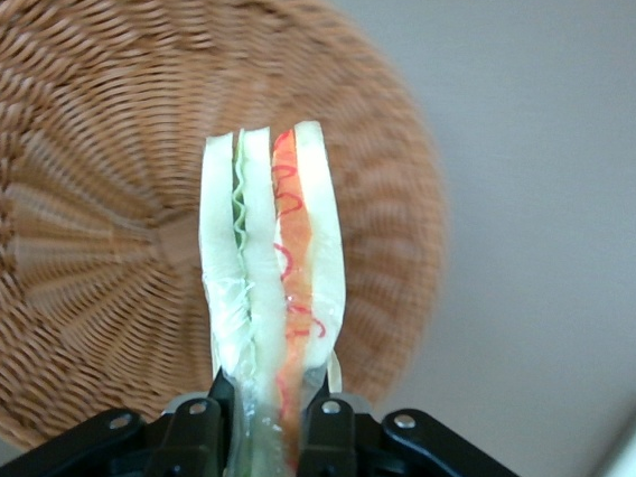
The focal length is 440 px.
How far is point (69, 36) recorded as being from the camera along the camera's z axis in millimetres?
224

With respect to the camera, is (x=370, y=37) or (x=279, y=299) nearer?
(x=279, y=299)

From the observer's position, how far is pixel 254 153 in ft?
0.49

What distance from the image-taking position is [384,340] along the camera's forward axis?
0.838ft

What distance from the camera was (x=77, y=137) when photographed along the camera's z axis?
0.819 feet

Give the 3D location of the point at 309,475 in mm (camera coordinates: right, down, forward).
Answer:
(-2, 47, 86)

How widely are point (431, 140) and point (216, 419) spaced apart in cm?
21.8

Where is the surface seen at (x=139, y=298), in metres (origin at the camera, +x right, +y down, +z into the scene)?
(-0.113, 0.038, 0.272)

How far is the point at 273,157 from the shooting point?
15.0 centimetres

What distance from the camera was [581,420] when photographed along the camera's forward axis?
32.6cm

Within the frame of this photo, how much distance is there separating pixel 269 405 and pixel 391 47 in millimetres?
220

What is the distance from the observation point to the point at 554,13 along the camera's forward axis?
0.868ft

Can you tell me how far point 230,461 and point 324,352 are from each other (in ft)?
0.14

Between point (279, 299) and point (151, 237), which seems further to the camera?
point (151, 237)

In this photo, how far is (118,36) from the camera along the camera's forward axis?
234 millimetres

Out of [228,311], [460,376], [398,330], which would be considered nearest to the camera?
[228,311]

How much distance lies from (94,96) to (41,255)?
3.99 inches

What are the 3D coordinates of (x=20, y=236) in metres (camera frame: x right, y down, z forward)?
(-0.180, -0.001, 0.258)

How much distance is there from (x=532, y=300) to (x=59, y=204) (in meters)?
0.31

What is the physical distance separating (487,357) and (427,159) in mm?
164

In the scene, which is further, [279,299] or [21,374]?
[21,374]

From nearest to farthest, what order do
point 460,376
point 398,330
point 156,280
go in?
point 398,330 < point 156,280 < point 460,376

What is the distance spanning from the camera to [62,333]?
0.27 m
